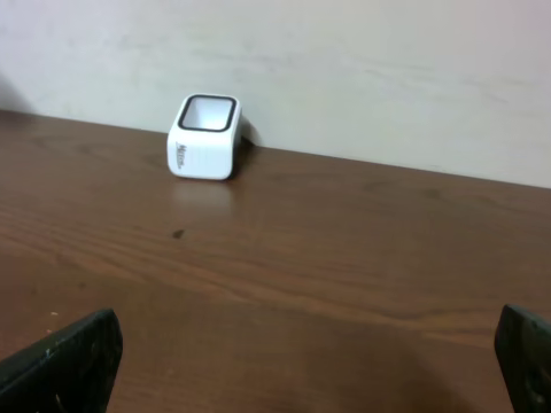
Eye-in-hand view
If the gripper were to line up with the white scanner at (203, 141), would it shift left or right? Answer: left
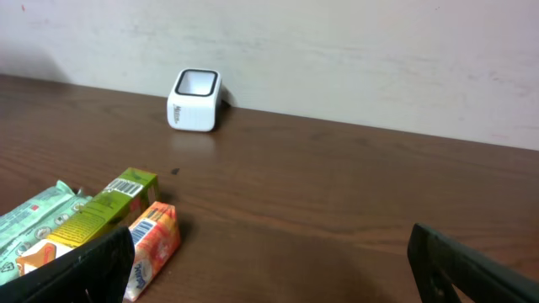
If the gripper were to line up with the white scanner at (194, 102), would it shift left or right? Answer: left
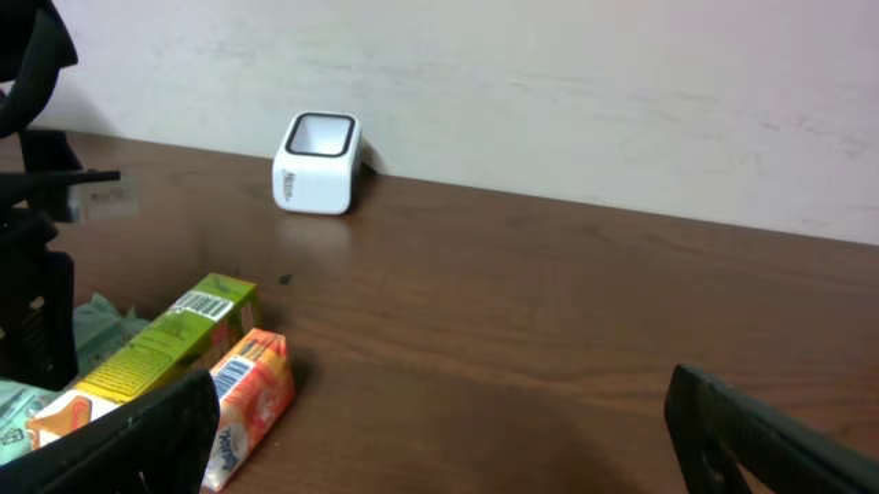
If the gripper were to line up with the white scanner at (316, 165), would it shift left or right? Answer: left
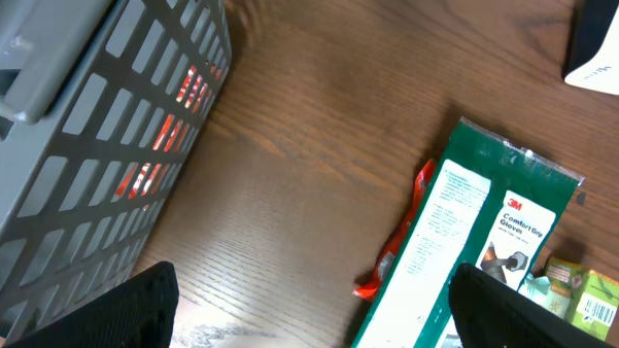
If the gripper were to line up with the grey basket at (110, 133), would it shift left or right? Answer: left
